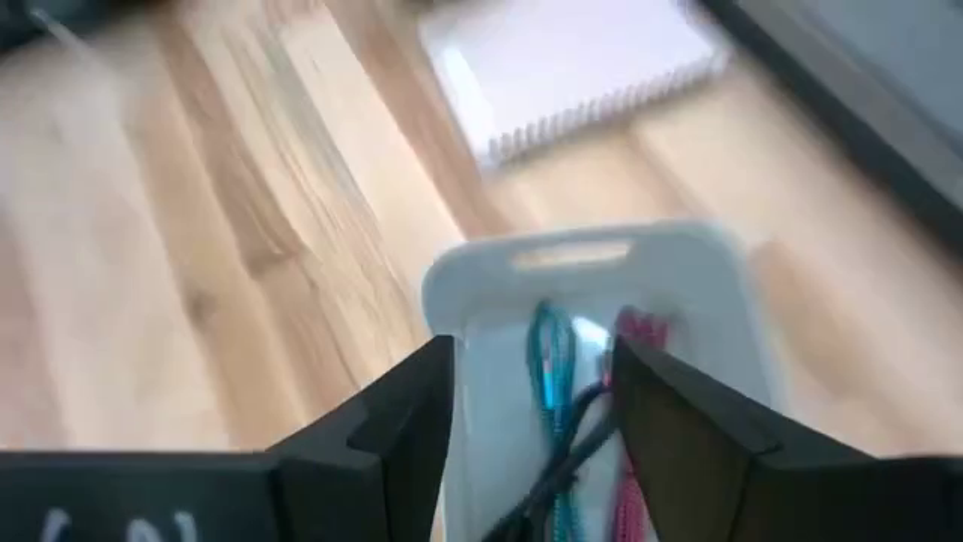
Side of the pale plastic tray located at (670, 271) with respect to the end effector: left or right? right
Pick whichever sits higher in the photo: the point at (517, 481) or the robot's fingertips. the robot's fingertips
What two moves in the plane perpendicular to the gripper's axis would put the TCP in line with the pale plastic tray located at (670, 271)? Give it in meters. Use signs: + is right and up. (0.076, -0.026)
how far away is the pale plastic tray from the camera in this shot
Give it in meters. 0.233
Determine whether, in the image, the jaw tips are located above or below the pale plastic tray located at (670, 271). below
